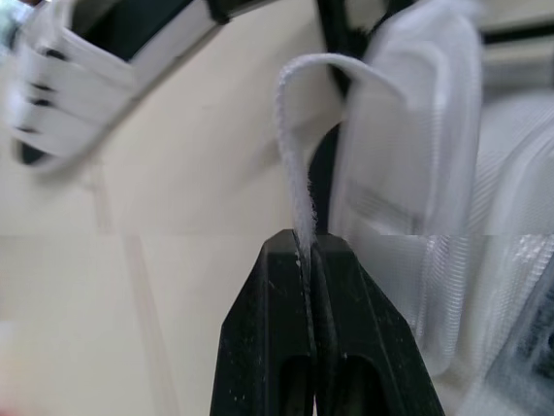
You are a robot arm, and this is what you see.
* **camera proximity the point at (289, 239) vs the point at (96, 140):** point at (289, 239)
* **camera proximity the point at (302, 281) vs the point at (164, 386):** point at (302, 281)
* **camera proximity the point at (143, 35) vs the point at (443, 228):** point at (443, 228)
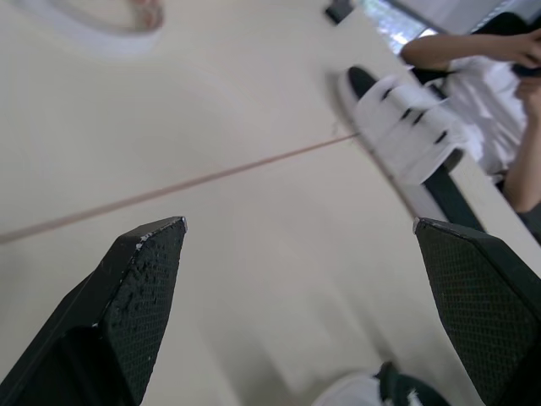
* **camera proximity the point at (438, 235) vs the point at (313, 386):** point at (438, 235)
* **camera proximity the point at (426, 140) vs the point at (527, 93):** point at (426, 140)
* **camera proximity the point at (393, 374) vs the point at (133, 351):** point at (133, 351)
